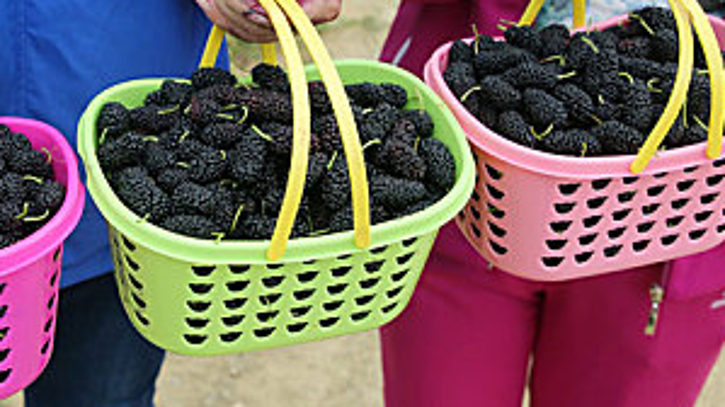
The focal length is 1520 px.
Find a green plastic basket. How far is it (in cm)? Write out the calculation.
Location: (258, 284)
Opposite edges: (117, 279), (461, 207)
Span in pixels = √((461 − 117)² + (279 − 207)²) = 351 px
Actual span ≈ 20.7 cm
Distance from the camera = focal length × actual span / span in pixels = 1520 × 20.7 / 351 = 89.6 cm
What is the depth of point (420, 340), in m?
1.17
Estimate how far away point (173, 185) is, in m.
0.89
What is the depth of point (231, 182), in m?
0.90
